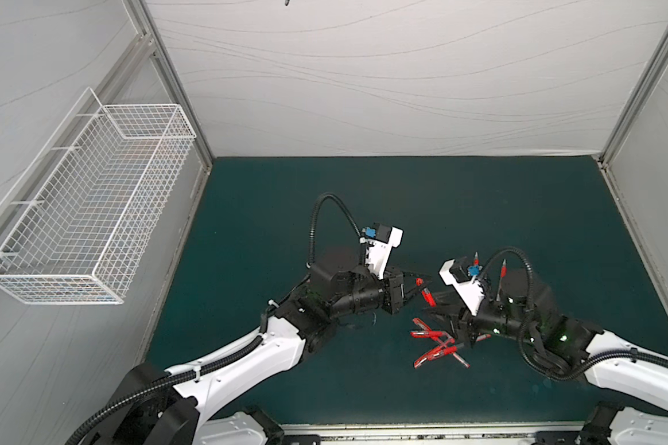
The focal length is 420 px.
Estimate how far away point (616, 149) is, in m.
1.228
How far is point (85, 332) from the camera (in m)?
0.753
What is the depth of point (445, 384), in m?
0.839
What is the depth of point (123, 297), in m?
0.605
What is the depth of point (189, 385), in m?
0.452
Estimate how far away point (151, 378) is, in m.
0.439
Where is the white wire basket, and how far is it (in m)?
(74, 228), 0.690 m
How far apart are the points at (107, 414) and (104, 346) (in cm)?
50.2
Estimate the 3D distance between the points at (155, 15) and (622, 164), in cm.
127.5
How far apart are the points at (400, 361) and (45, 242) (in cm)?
64.9
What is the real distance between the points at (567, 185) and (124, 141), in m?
1.089
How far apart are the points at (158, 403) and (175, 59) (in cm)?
82.8
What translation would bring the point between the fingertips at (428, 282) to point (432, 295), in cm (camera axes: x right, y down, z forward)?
0.6, 2.2, 0.1
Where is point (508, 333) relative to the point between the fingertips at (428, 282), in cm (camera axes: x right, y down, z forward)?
11.7, 6.0, -9.8
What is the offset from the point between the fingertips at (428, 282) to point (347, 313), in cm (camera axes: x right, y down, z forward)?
-13.9, 3.2, -8.4
